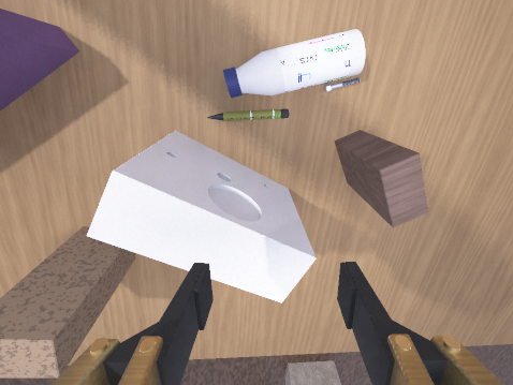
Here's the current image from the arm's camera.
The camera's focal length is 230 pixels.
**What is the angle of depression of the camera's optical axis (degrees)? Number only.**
65

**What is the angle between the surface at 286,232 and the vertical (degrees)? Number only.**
0

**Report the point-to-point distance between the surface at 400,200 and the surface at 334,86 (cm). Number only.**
15.5

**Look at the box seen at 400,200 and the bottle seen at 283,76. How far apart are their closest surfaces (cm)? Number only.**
7.2

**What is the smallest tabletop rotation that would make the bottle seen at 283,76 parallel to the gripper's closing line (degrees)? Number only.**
12

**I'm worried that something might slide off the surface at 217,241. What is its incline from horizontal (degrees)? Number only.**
0

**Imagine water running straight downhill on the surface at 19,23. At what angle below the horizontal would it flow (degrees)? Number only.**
90

